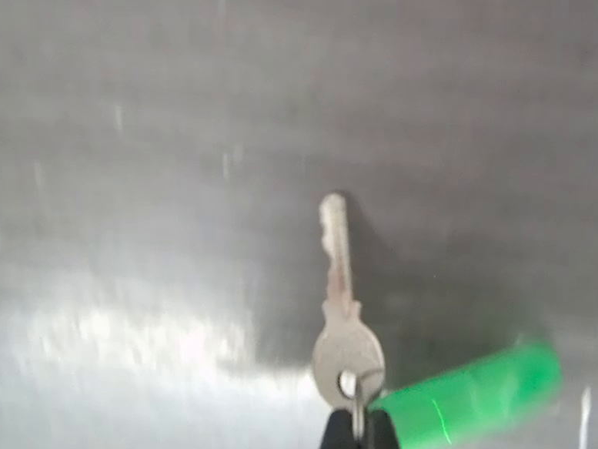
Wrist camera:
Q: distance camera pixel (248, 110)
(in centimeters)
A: Pixel (248, 110) sits about 10.8 cm away.
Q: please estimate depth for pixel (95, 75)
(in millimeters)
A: Its depth is about 110 mm.
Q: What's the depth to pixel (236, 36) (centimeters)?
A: Close to 10.4 cm.
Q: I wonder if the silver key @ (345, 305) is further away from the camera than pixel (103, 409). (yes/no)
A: no
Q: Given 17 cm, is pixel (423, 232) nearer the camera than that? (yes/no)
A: yes
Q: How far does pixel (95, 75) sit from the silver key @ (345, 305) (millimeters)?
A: 69 mm
